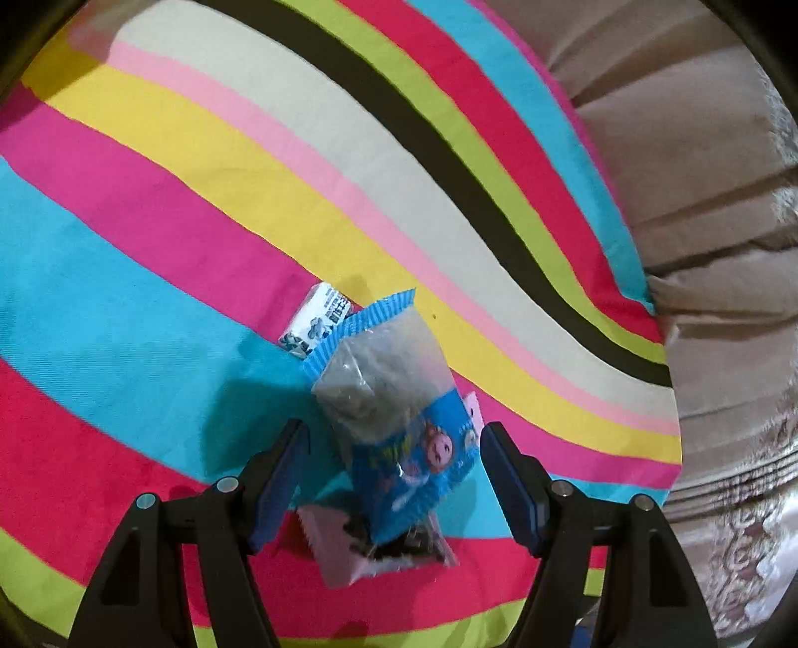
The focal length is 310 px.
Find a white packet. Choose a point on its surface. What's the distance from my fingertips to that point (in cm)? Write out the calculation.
Where the fingertips would meet: at (392, 423), depth ~ 13.1 cm
White packet: at (319, 319), depth ~ 12.3 cm
Ahead = object depth - fingertip depth = 12.3 - 13.1 = -0.8 cm
Right of the fingertips ~ -3.0 cm
Down from the fingertips ~ -4.4 cm
Total distance = sqrt(ahead**2 + right**2 + down**2) = sqrt((-0.8)**2 + (-3.0)**2 + (-4.4)**2) = 5.4 cm
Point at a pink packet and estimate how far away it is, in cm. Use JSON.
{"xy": [349, 559], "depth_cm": 9.7}
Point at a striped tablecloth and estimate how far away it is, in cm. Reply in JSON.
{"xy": [150, 279], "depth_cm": 8.9}
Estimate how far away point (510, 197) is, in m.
0.26
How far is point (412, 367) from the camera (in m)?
0.13
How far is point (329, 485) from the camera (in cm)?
12.3
